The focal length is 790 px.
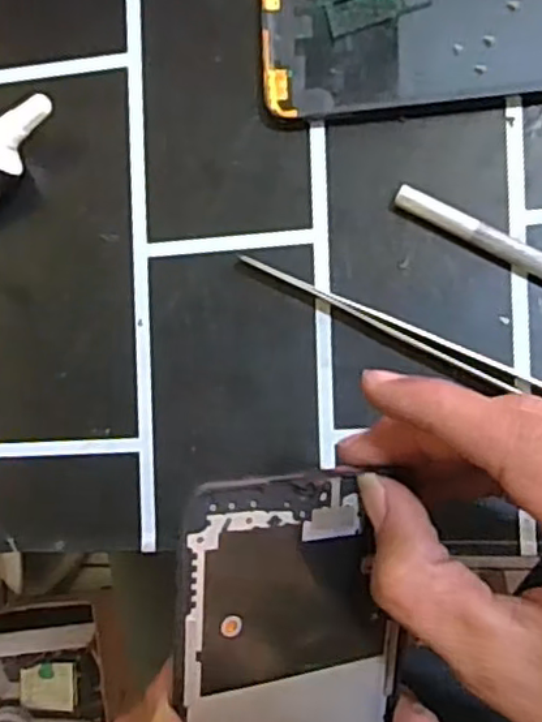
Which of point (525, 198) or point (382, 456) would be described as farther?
point (525, 198)

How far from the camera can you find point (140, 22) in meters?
0.325

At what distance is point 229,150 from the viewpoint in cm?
31.3

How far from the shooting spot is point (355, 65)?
1.005ft

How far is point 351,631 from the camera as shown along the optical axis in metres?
0.225

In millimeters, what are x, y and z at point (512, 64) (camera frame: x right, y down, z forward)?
(86, -104, 295)

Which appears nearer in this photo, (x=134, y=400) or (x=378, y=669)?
(x=378, y=669)

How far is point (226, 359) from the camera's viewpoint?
30.4 cm

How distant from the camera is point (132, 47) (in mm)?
324

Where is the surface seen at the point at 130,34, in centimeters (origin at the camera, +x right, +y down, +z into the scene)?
(-5.5, -12.7, 32.5)

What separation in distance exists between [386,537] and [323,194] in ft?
0.487

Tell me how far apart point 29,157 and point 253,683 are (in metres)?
0.226

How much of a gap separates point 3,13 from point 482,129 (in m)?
0.199

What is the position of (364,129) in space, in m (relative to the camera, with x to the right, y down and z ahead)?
(0.034, -0.084, 0.303)

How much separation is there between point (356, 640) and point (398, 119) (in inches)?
7.38

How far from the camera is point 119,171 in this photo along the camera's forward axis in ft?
1.045

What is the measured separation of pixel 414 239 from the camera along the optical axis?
0.294 m

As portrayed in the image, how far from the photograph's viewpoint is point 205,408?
304mm

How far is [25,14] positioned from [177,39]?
0.217 feet

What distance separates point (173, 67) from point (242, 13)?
0.033 m

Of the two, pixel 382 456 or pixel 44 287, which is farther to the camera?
pixel 44 287
